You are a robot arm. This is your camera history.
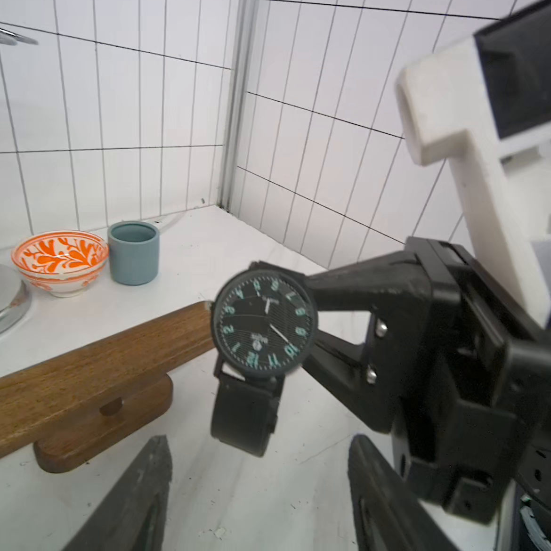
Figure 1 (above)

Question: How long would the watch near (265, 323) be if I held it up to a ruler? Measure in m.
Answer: 0.061 m.

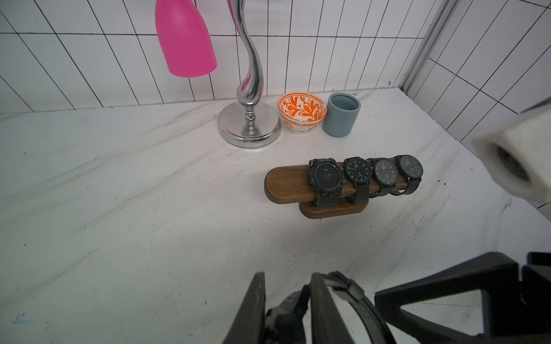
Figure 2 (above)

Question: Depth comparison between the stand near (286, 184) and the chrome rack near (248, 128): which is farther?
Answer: The chrome rack.

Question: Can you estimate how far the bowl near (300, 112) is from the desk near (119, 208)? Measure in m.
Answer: 0.399 m.

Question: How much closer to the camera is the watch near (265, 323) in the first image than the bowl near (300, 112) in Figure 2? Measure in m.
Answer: 0.370 m.

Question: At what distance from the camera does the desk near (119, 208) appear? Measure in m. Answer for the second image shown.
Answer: 0.304 m.

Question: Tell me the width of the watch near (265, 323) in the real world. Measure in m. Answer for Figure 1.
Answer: 0.030 m.

